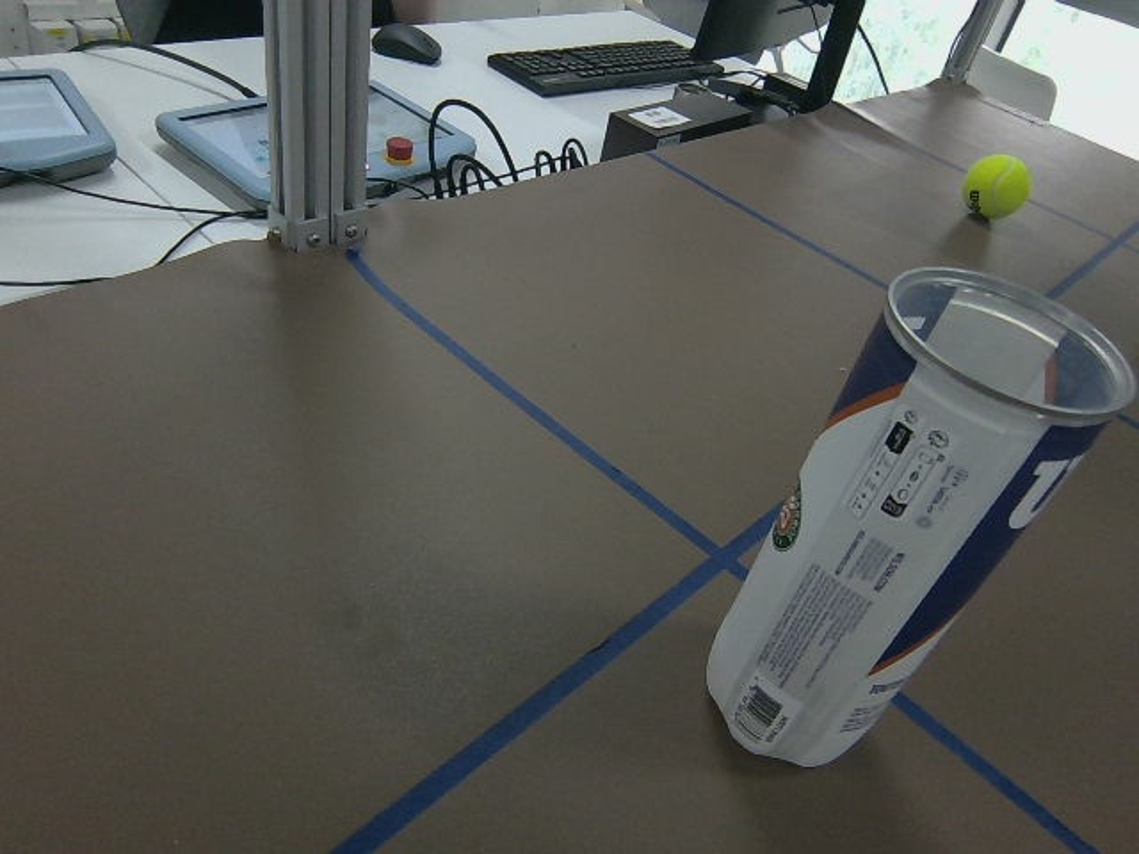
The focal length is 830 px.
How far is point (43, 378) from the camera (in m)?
0.459
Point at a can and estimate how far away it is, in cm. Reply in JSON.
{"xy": [983, 386], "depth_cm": 22.9}
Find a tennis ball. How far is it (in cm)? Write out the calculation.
Position in the image: (999, 182)
Opposite edges: (997, 155), (997, 217)
Size in the image = 217 - 155 = 62 px
True size ~ 6.5 cm
Depth = focal length * true size / size in the image = 830 * 6.5 / 62 = 87.0 cm
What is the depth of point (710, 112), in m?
1.127
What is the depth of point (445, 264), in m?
0.629
